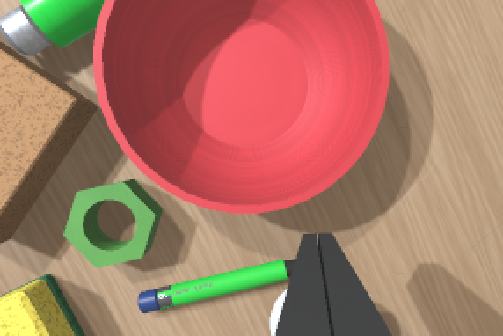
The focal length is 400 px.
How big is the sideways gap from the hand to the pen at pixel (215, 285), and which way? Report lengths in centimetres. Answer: left 3.9 centimetres
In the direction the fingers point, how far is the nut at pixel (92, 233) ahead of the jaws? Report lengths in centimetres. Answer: 4.2 centimetres
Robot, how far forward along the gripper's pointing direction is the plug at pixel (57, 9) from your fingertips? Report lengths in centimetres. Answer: 7.3 centimetres
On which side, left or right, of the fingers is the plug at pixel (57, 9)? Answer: left
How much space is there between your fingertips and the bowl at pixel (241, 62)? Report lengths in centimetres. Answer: 9.6 centimetres
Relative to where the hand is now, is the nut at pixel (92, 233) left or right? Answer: left
